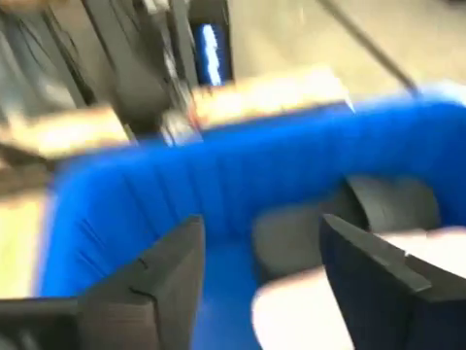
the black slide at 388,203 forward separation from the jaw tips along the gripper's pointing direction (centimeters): 22.4
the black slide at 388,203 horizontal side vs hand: right
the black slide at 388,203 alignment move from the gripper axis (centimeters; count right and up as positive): (15.7, -10.0)
